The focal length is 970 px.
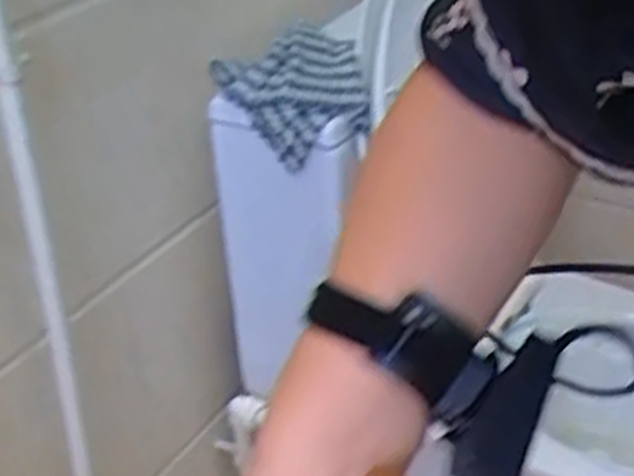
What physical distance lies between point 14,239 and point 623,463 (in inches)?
26.87

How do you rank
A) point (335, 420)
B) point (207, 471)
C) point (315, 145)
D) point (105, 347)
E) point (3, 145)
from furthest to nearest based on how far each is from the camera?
1. point (207, 471)
2. point (105, 347)
3. point (315, 145)
4. point (3, 145)
5. point (335, 420)

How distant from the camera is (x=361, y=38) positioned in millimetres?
932

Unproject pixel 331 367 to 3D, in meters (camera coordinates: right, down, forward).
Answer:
(0.006, 0.053, 0.395)

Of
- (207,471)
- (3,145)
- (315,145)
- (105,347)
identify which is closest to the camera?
(3,145)

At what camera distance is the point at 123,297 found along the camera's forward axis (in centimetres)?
105.8

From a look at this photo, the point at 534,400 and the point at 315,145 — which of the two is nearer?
the point at 534,400

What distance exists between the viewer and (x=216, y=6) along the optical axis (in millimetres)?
1061

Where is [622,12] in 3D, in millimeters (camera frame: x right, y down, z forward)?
(91, -67, 289)

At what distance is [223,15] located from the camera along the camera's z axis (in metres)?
1.069

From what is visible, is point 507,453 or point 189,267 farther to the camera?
point 189,267

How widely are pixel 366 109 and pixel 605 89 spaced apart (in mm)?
637

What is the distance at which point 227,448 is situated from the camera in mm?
1280

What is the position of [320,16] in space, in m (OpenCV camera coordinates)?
(0.004, -0.269, 1.184)

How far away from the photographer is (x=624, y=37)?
11.63 inches

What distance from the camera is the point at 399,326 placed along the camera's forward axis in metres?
0.395

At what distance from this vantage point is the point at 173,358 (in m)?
1.227

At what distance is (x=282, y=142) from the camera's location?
93.4 cm

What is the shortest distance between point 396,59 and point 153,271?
0.363 m

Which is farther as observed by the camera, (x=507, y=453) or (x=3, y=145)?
(x=3, y=145)

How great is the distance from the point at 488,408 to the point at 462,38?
0.496 ft

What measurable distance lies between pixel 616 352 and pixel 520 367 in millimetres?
837

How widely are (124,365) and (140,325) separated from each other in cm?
5.9
